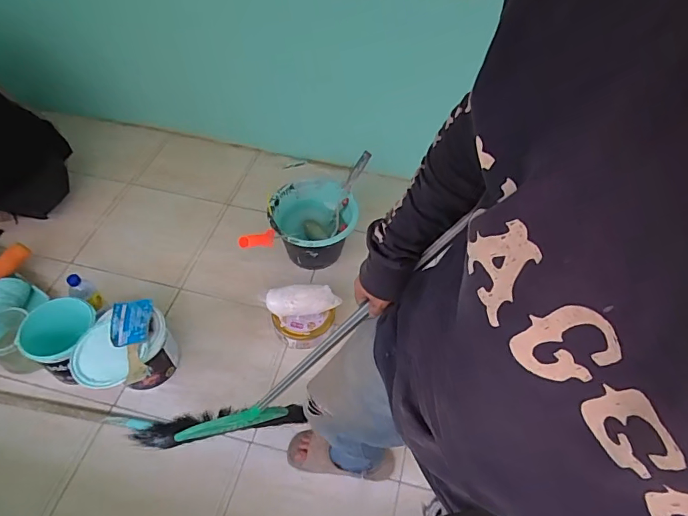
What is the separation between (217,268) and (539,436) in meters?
1.346

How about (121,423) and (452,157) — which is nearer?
(452,157)

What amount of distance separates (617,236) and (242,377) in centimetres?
126.9

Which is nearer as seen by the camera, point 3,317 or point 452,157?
point 452,157

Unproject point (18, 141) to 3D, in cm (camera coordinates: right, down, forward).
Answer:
(-109.4, -39.2, 155.5)

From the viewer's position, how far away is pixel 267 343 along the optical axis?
1.396 meters

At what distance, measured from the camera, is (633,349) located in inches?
8.29

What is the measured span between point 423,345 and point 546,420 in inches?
6.23

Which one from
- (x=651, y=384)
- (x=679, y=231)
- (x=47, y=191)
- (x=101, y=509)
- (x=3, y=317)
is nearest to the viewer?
(x=679, y=231)

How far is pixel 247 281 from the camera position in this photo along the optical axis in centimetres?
149.0

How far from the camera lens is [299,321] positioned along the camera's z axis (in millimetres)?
1345

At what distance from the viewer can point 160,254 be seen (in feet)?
5.234

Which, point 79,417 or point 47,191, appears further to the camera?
point 47,191

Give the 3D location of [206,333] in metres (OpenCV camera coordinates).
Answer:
(-0.415, 0.228, 1.384)

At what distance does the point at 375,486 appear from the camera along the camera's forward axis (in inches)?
44.12

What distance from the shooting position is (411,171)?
2.666m

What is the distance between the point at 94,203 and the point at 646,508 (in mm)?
1841

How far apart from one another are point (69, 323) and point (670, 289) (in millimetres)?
1420

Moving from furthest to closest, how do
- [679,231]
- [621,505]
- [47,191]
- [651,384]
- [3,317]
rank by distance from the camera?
[47,191] → [3,317] → [621,505] → [651,384] → [679,231]

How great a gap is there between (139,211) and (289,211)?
609 millimetres

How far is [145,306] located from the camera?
3.995 feet

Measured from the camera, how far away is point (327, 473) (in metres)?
1.134

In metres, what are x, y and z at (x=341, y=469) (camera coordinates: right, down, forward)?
(-0.007, 0.520, 1.121)
